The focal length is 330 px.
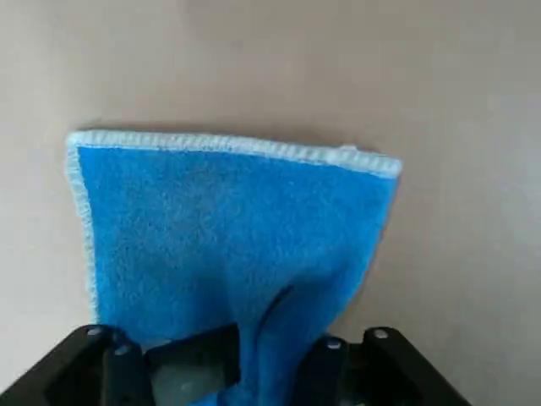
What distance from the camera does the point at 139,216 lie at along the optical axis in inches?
4.98

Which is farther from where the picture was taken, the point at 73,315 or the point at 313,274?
the point at 73,315

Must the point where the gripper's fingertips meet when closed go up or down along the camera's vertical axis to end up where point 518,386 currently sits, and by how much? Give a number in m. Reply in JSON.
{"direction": "down", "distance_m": 0.032}

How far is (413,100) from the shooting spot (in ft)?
0.357

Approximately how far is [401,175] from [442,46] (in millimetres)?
43

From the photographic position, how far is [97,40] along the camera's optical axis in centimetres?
10.8

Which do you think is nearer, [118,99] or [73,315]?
[118,99]

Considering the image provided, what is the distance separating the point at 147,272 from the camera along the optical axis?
5.15 inches

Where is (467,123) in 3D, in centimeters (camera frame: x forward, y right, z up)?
(11.0, 6.6, 2.9)

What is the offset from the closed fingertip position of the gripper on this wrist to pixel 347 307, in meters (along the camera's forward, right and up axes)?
(-0.015, 0.041, 0.008)

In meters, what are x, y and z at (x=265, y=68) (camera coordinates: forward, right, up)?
(0.108, -0.002, 0.046)

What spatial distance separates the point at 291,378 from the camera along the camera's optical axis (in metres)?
0.082

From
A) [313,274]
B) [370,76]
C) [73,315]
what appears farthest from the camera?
[73,315]

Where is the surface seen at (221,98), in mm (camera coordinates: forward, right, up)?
(113, -18, 38)

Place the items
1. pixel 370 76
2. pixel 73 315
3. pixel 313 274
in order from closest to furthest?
pixel 370 76, pixel 313 274, pixel 73 315

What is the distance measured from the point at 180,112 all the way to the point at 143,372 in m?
0.083

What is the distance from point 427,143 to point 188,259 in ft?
0.321

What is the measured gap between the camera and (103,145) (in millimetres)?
120

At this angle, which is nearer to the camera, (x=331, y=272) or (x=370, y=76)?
(x=370, y=76)

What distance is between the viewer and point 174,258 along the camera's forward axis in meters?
0.129

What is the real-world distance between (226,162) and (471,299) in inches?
4.54

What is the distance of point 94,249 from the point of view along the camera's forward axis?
133mm

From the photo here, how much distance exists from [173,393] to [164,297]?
0.192 feet

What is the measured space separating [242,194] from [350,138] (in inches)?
1.72

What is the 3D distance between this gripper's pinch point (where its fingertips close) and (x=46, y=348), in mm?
107

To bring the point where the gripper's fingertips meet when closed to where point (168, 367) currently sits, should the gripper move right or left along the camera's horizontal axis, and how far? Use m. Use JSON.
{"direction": "left", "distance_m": 0.023}

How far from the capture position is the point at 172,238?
12.8 centimetres
